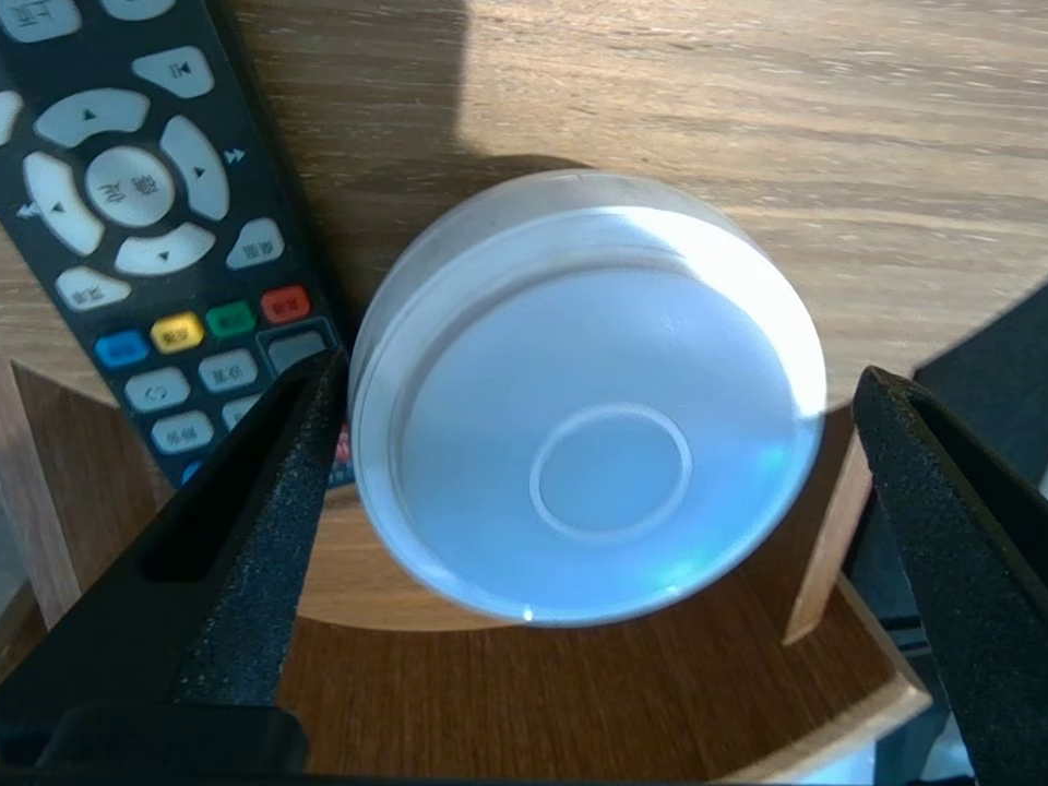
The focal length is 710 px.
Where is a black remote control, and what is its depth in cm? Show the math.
Position in the image: (120, 207)
Endpoints: (16, 243), (256, 86)
Size in pixels = √((256 - 16)² + (243 - 86)²) = 287 px
True size ≈ 4.9 cm
Distance from the camera = focal length · true size / size in pixels = 710 · 4.9 / 287 = 12.1 cm
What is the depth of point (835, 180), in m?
0.156
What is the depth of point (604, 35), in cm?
13.5
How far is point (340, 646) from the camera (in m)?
0.318
